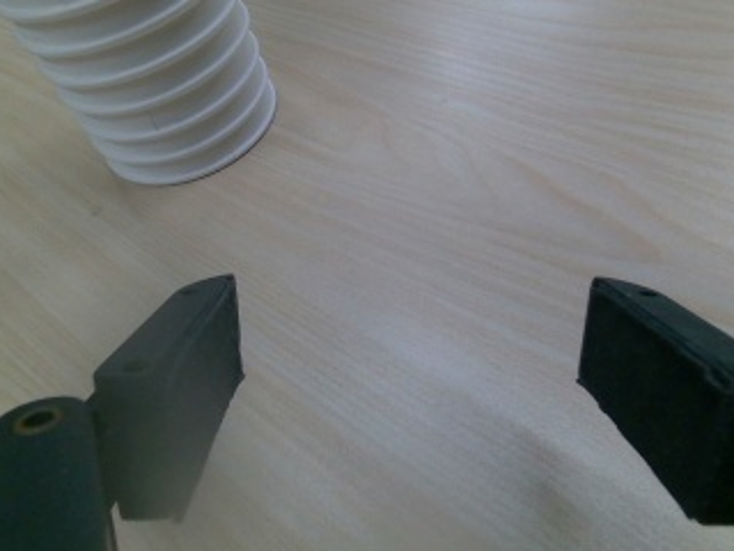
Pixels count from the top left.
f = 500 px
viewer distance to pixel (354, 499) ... 13.3 cm
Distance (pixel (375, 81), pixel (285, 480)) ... 18.2 cm
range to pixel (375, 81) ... 23.7 cm
